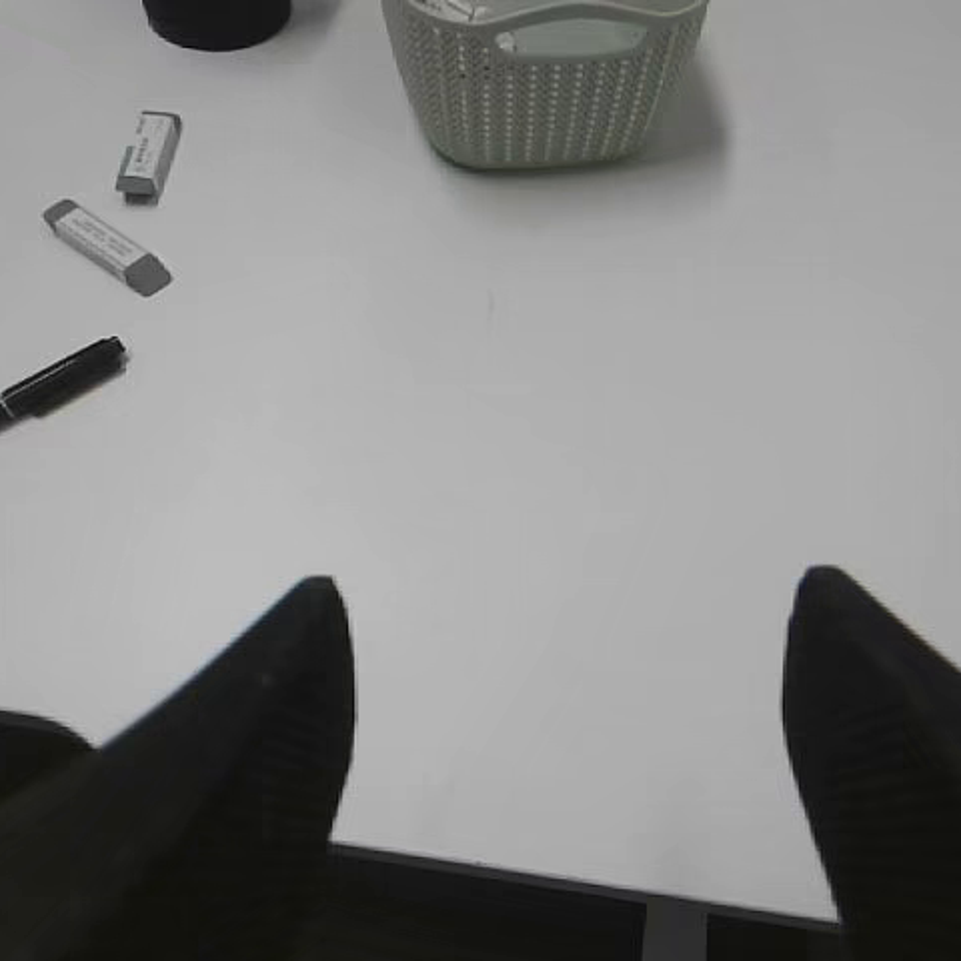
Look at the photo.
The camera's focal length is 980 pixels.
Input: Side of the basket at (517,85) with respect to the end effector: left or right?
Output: left
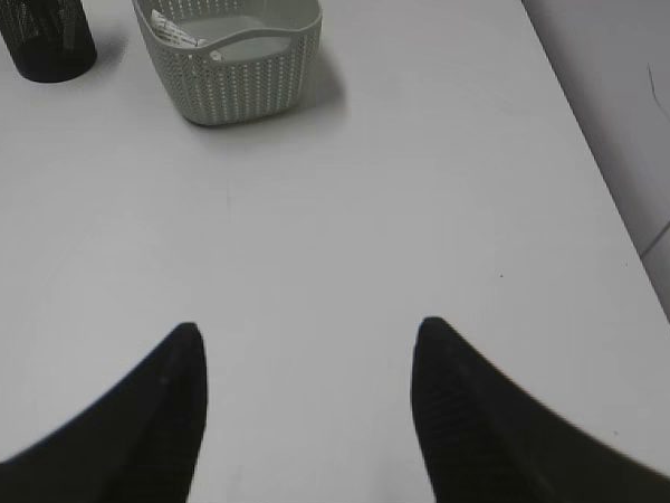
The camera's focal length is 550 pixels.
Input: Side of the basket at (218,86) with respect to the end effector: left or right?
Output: left
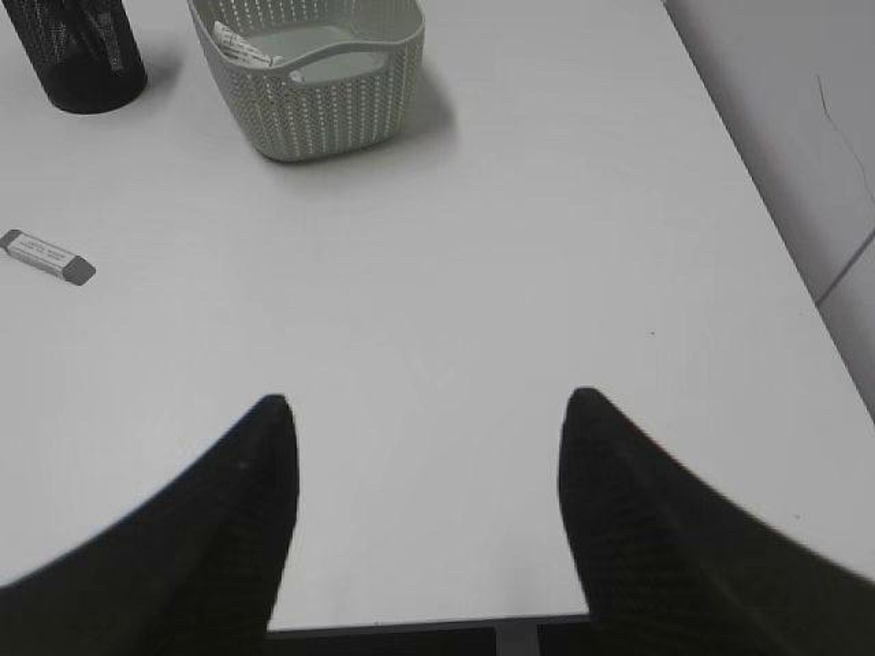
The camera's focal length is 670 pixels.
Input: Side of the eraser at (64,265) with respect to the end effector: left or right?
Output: left
